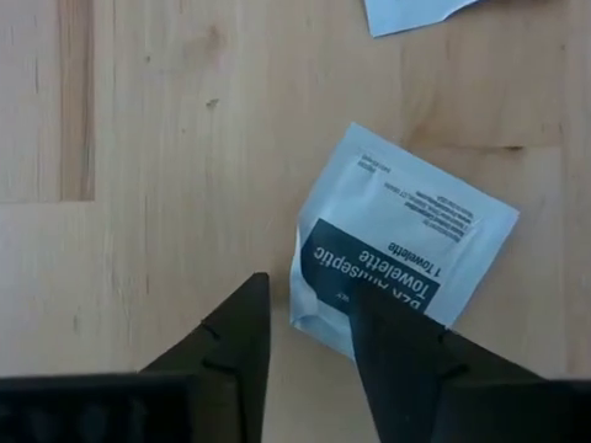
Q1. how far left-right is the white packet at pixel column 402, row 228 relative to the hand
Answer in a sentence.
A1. The left-right offset of the white packet at pixel column 402, row 228 with respect to the end effector is 22 mm right.

